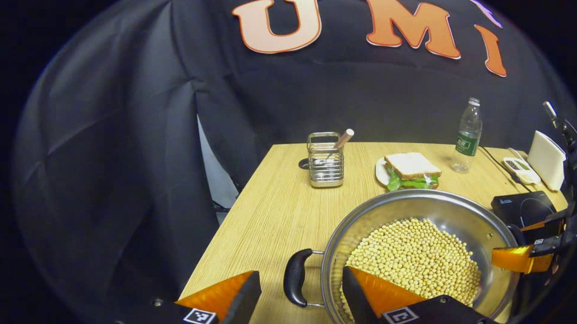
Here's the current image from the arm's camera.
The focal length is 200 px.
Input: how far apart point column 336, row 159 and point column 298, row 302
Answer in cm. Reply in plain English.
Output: The actual distance between point column 336, row 159 and point column 298, row 302 is close to 32.5 centimetres.
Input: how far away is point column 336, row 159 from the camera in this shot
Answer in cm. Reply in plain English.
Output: Point column 336, row 159 appears at a camera distance of 40.9 centimetres.
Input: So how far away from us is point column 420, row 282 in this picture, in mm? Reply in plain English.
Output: Point column 420, row 282 has a depth from the camera of 159 millimetres.
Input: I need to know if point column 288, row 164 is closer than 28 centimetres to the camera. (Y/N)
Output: N
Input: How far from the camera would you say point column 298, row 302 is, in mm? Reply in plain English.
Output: The distance between the lens and point column 298, row 302 is 150 millimetres.
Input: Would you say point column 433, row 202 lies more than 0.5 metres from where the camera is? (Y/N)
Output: N
